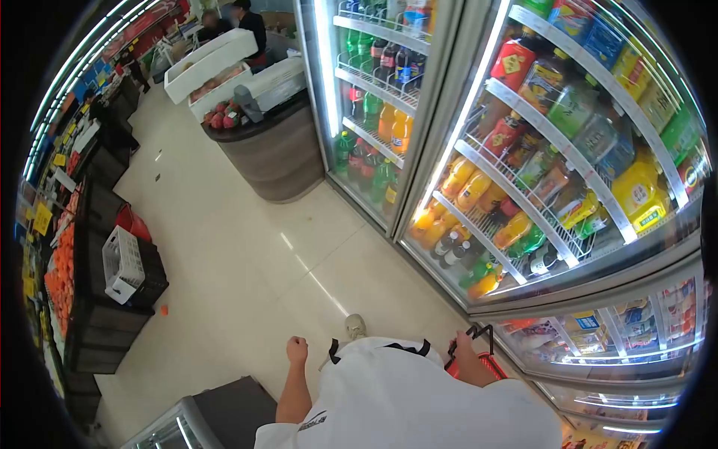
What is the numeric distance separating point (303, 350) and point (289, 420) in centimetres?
26.9

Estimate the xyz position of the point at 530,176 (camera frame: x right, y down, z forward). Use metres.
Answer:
(0.509, -0.164, 0.572)

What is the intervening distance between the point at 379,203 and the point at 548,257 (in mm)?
998

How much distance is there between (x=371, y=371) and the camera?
367 millimetres

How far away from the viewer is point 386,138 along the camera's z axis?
108.5 centimetres

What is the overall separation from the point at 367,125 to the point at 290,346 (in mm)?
1086

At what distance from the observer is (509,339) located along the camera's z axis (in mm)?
1142

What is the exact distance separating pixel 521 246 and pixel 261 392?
1.767 metres

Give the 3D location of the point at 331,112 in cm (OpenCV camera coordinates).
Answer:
(-19.5, -63.1, 112.4)

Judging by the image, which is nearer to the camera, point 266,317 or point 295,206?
point 266,317

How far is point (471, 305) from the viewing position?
1.195m

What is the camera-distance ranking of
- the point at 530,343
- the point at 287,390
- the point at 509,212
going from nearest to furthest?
the point at 287,390 → the point at 509,212 → the point at 530,343

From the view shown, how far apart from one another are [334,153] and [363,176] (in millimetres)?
243

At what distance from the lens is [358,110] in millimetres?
1147

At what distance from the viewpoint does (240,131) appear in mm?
979

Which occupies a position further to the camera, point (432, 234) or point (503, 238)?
point (432, 234)

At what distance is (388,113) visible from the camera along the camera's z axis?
3.226ft

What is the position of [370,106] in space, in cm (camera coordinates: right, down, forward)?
(1.6, -60.7, 102.8)

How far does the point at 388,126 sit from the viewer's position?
1020 millimetres

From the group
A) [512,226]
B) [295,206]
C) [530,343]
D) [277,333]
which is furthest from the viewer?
[295,206]

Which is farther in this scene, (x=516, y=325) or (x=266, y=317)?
(x=266, y=317)

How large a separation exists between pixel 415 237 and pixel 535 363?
1.128 m

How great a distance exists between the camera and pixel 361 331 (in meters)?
1.286
